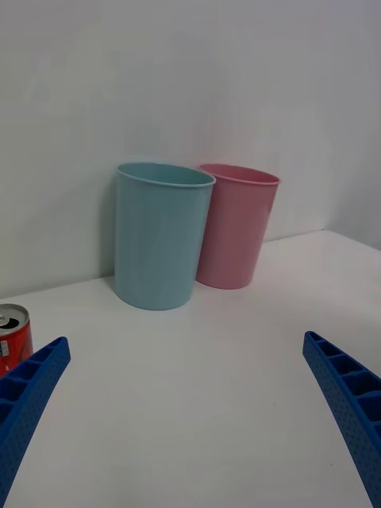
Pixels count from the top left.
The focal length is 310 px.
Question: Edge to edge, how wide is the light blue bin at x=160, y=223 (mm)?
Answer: about 142 millimeters

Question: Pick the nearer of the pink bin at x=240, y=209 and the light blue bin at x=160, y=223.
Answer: the light blue bin

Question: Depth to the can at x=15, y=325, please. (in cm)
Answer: about 31.5 centimeters

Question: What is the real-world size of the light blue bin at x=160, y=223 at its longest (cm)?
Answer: about 26.6 centimeters

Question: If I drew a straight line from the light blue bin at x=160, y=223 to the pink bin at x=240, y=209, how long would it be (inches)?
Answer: about 6.7 inches

